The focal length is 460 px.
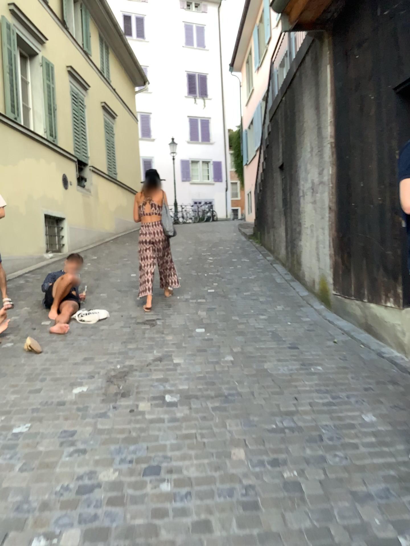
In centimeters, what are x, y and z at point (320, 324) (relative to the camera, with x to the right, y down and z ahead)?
(119, 59, 470)

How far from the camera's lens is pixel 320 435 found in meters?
2.56

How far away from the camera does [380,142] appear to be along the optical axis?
380 cm

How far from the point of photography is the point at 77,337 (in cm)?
432

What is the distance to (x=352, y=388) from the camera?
318 centimetres

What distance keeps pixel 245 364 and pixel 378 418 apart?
1148mm

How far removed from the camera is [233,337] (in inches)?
171

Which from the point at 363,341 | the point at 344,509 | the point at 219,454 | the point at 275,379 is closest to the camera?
the point at 344,509

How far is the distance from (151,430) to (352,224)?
9.34 ft

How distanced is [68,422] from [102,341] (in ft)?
5.00

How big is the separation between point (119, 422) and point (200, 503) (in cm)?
88

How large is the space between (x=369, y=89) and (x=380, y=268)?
5.08 ft

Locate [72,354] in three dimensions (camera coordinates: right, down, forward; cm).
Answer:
(-111, 73, 387)

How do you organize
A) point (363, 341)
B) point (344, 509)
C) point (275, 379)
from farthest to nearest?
point (363, 341)
point (275, 379)
point (344, 509)

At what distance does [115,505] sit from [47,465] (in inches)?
19.5

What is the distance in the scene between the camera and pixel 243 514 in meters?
1.93

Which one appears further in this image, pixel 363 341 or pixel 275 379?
pixel 363 341

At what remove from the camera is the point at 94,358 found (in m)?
3.78

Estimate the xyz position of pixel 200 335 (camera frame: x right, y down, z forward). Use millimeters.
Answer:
(-33, 652, 4402)

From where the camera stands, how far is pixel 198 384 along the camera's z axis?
10.7ft

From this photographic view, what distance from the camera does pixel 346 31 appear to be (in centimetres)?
446

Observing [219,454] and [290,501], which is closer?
[290,501]
